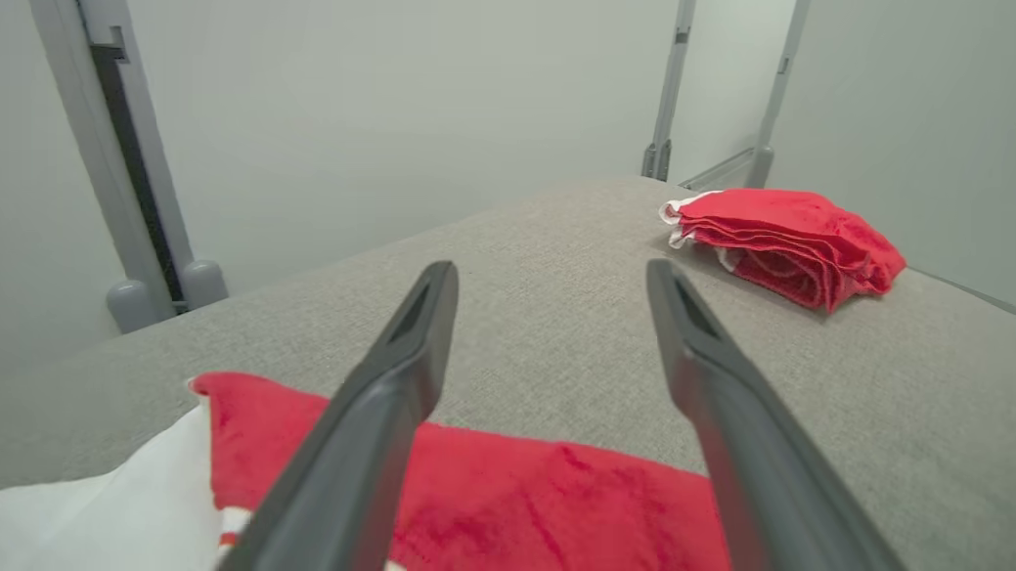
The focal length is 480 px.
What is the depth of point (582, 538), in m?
0.148
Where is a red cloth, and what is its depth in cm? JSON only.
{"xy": [804, 246], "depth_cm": 33.7}
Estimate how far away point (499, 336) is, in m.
0.293
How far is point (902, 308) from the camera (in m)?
0.377
